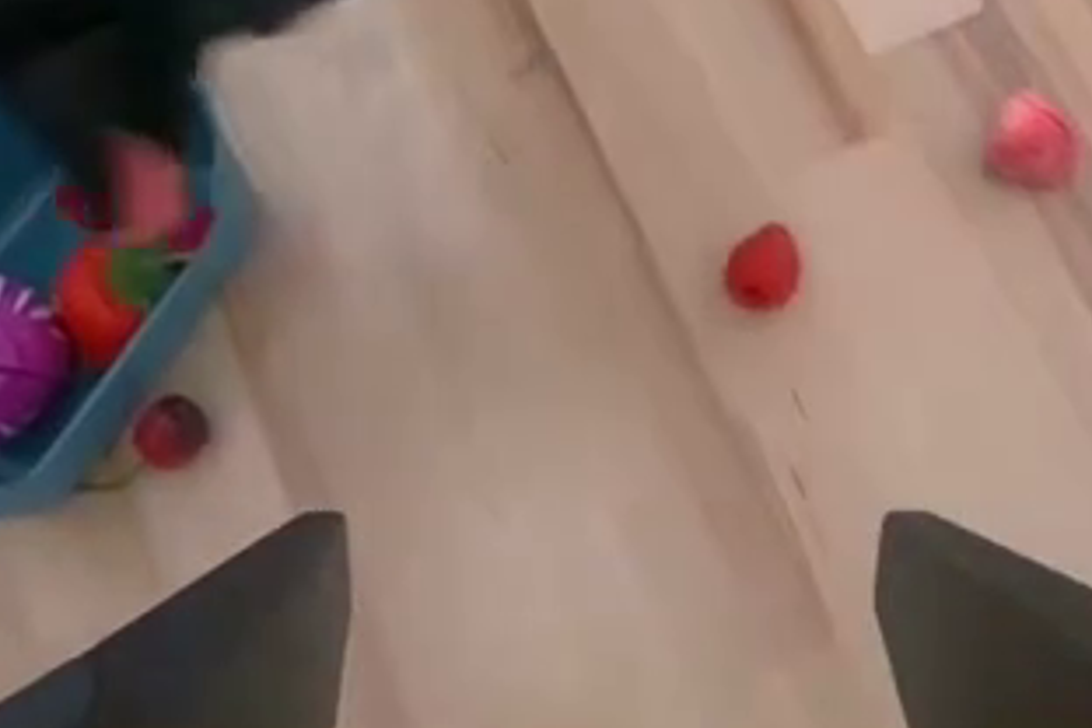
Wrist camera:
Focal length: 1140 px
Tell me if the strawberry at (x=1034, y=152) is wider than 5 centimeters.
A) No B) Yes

A)

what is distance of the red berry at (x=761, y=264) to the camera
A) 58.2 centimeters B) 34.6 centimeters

B)

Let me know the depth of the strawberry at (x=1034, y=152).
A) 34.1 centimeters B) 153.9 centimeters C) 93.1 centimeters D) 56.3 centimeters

A)

